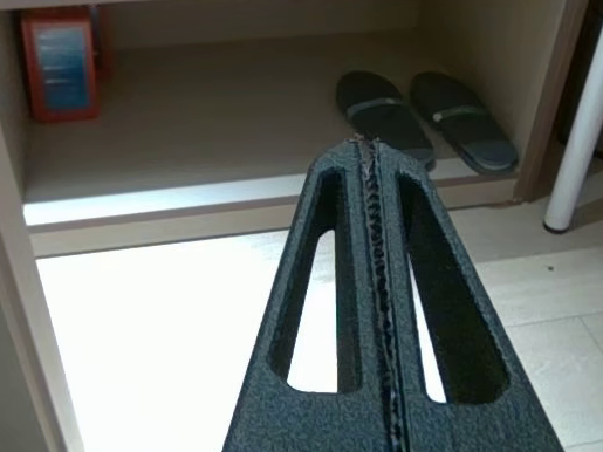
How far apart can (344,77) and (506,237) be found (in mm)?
409

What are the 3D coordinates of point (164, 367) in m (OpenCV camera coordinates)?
(-0.182, 0.187, 0.999)

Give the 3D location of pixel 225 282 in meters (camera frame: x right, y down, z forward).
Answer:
(-0.113, 0.083, 1.110)

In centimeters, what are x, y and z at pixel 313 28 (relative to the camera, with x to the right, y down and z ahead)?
(2.3, -39.6, 149.9)

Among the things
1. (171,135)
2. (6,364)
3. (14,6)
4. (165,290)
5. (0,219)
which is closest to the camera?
(0,219)

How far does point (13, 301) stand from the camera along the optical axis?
25.95 inches

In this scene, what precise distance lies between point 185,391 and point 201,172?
380mm

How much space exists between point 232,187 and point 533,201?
50.8cm

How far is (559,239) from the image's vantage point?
3.948 ft

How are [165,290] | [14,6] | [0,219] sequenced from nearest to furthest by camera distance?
[0,219]
[14,6]
[165,290]

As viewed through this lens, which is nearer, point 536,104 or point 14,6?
point 14,6

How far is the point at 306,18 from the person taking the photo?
1484 millimetres

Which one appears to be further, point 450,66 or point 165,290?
point 450,66

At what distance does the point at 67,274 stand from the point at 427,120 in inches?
25.46

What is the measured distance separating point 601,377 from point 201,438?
53.4 cm

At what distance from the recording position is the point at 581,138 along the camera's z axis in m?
1.111

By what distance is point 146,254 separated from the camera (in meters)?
1.149

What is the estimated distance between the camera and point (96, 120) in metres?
1.290

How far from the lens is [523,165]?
1.233 m

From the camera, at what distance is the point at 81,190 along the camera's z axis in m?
1.172

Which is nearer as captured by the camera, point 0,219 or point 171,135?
point 0,219

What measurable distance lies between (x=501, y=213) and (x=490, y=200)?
31mm

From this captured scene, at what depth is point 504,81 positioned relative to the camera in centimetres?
123.9
